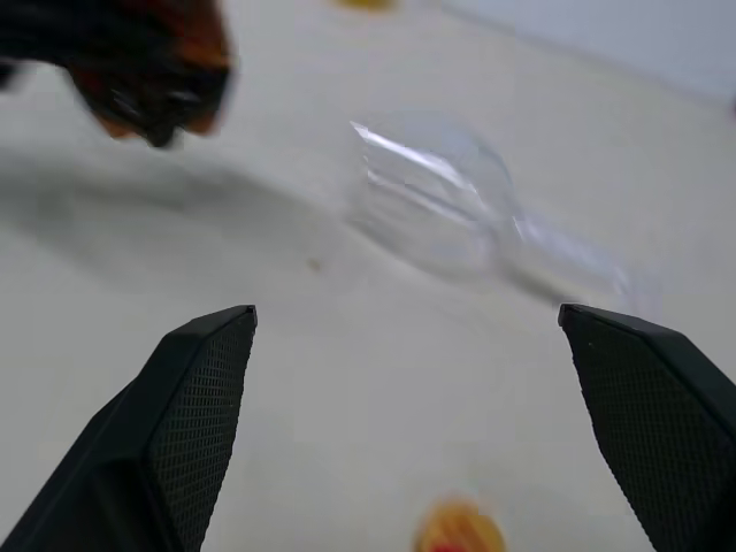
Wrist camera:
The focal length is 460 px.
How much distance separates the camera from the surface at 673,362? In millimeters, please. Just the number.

68

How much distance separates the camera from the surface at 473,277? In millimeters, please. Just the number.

269

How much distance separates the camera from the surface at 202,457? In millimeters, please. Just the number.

72

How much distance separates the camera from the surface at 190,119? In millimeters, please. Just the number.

217

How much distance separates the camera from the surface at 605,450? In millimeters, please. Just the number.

84

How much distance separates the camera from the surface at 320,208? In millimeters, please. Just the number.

282

